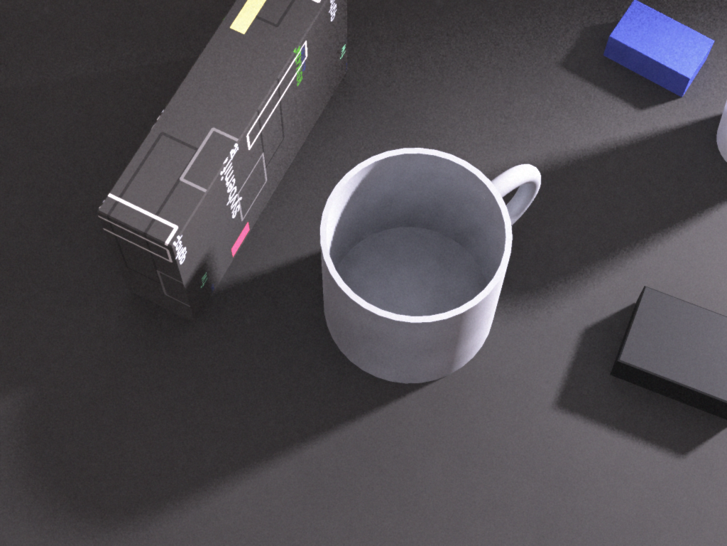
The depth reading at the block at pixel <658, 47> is 0.764 m.
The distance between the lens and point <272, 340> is 0.714 m.
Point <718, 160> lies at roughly 0.759 m from the camera.
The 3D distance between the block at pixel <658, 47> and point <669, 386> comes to 0.201 m.
